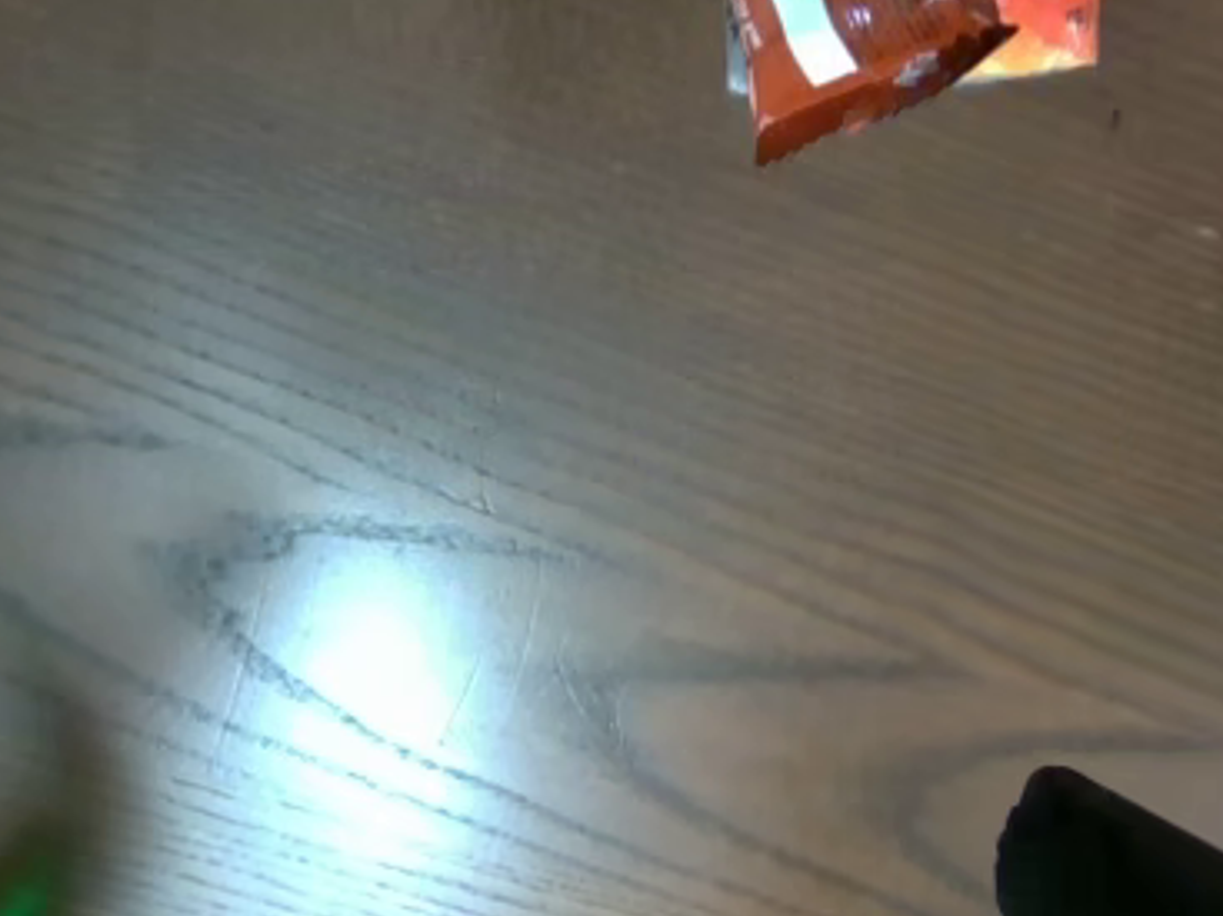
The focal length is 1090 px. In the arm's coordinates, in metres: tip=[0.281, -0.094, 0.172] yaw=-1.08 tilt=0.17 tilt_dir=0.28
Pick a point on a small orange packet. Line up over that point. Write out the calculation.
Small orange packet: at (861, 4)
Spot straight below the gripper: (452, 369)
Offset right in the picture ≈ 0.076 m
Offset up in the picture ≈ 0.082 m
Picture right, in the arm's axes = (cos(yaw), sin(yaw)) = (cos(-1.08), sin(-1.08)) = (0.471, -0.882)
Picture up, in the arm's axes = (-sin(yaw), cos(yaw)) = (0.882, 0.471)
Move = offset right * picture right + offset up * picture up = 0.076 * (0.471, -0.882) + 0.082 * (0.882, 0.471) = (0.108, -0.028) m
New position = tip + move = (0.281, -0.094) + (0.108, -0.028) = (0.389, -0.122) m
Length of the move = sqrt(0.108^2 + (-0.028)^2) = 0.112 m
Lined up before the move (within 0.02 m)? 0.112 >= 0.02, so no
